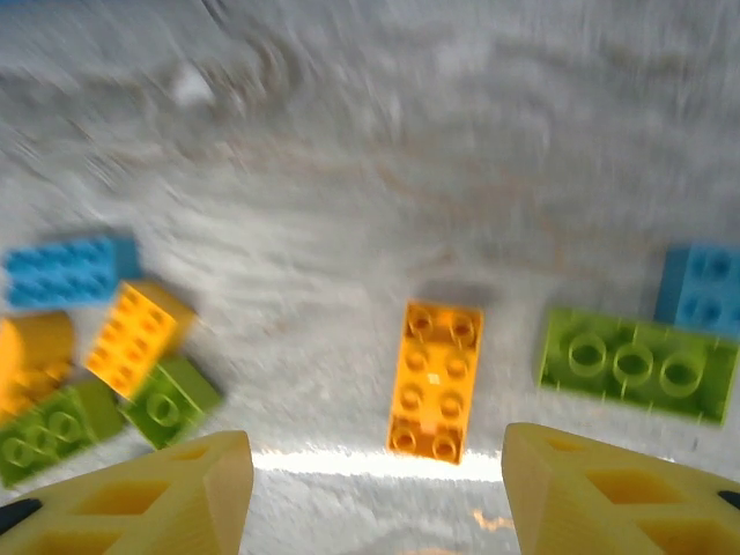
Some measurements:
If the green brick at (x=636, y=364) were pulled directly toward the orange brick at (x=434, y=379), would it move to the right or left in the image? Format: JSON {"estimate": "left"}
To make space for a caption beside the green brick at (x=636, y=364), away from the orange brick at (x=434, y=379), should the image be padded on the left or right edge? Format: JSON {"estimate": "right"}
